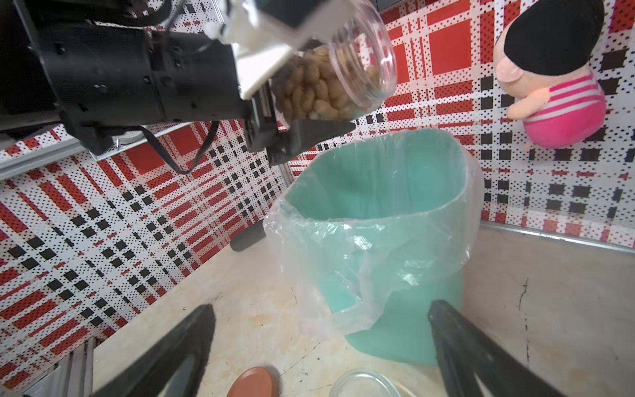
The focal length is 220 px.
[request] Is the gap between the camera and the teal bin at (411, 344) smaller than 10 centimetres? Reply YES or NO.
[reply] NO
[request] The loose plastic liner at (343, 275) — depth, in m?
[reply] 0.223 metres
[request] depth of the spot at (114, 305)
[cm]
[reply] 62.6 centimetres
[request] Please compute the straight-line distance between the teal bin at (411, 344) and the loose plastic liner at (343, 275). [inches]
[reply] 5.8 inches
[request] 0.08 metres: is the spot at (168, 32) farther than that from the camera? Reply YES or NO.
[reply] YES
